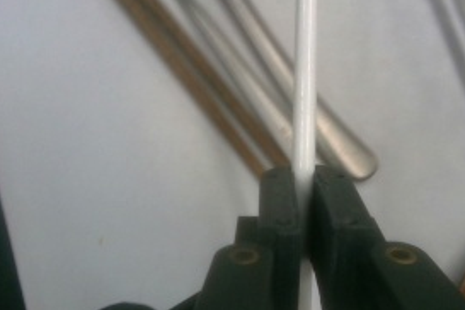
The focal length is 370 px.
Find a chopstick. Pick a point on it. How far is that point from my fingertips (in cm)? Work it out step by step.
Where the fingertips would meet: pixel (297, 192), depth ≈ 11.2 cm
Chopstick: pixel (184, 60), depth ≈ 17.4 cm
Ahead = object depth - fingertip depth = 17.4 - 11.2 = 6.2 cm
Right of the fingertips ≈ -4.8 cm
Down from the fingertips ≈ -5.8 cm
Total distance = √(ahead² + right² + down²) = √(6.2² + (-4.8)² + (-5.8)²) = 9.8 cm
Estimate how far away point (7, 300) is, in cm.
18.5
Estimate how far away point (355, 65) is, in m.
0.181
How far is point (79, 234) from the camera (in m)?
0.163
